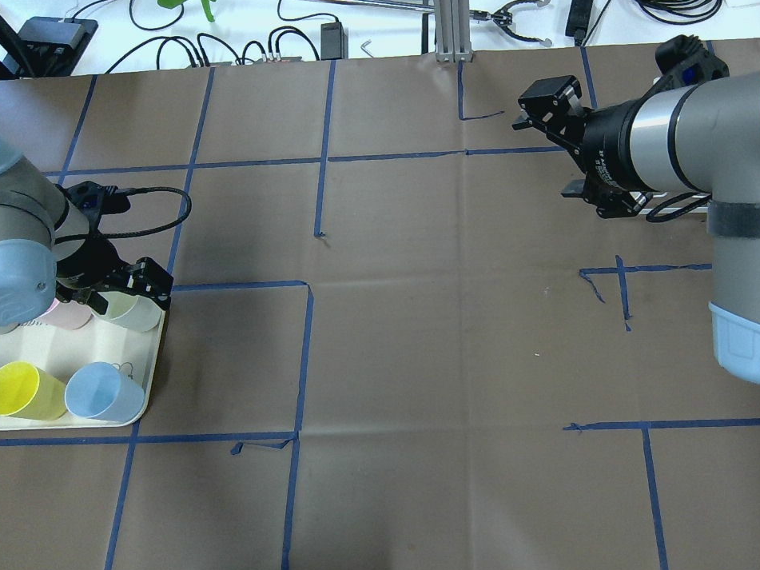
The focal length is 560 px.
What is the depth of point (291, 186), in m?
0.981
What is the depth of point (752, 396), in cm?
78.4
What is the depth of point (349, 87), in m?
1.061
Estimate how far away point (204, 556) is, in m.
0.739
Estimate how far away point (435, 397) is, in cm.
80.4
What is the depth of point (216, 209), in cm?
96.3
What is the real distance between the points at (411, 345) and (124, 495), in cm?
44.8
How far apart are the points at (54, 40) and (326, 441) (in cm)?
113.1
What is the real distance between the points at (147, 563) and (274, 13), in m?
1.127
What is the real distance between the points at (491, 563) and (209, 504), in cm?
38.9
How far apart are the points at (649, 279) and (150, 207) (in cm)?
85.1
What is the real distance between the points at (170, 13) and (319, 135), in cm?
60.6
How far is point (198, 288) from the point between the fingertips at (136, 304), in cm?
11.2
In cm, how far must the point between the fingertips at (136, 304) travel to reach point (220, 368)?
14.8
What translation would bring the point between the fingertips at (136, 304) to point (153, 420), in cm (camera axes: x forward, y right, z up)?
1.0, 1.9, -16.8
